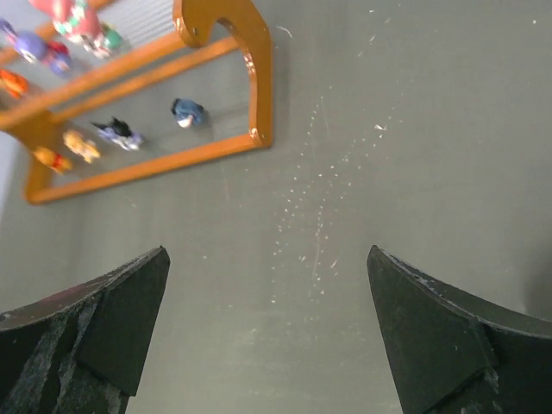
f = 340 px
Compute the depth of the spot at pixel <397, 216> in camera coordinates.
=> Depth: 0.330 meters.
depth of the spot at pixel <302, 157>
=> Looks like 0.399 meters.
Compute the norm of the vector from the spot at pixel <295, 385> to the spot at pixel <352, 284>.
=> The distance is about 0.114 meters.
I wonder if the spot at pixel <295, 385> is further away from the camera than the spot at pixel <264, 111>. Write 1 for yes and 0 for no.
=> 0
